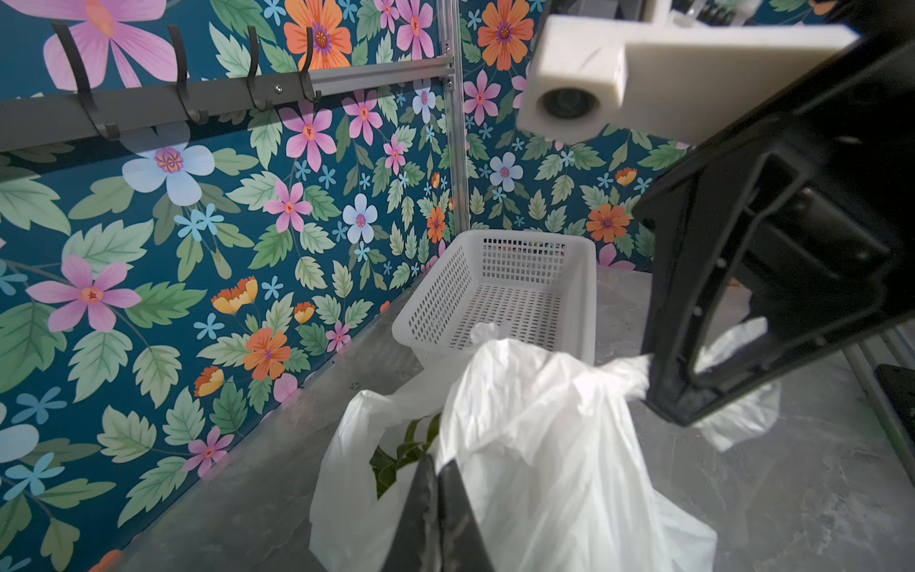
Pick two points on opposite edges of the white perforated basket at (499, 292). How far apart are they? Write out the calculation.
True size ≈ 28.5 cm
Edges: (413, 294), (594, 296)
Size in the image = sqrt((594 - 413)^2 + (296 - 294)^2) = 181 px
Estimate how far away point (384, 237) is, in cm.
66.1
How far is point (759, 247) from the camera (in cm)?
10.2
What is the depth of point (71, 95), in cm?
26.1
